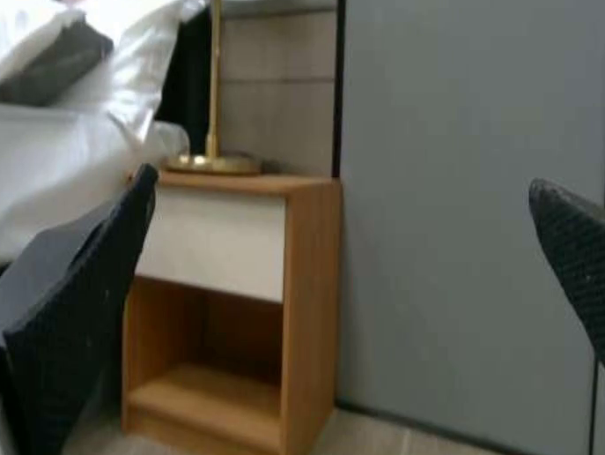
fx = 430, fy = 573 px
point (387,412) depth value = 104.4 centimetres
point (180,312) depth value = 109.5 centimetres
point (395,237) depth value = 100.0 centimetres
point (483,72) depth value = 88.9 centimetres
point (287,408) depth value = 80.7 centimetres
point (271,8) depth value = 107.6 centimetres
